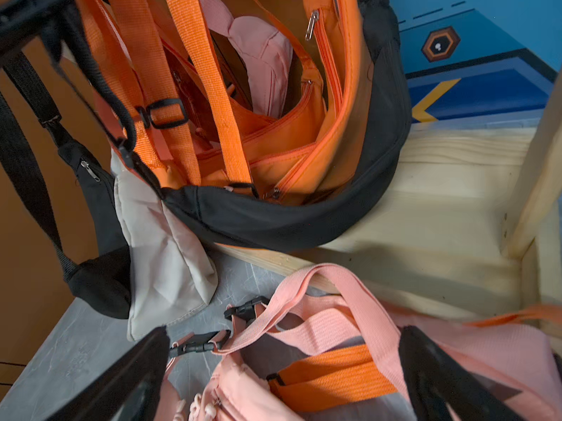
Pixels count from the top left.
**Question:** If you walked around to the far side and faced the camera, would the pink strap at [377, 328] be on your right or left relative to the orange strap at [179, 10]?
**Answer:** left

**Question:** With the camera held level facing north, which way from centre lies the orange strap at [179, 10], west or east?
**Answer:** west

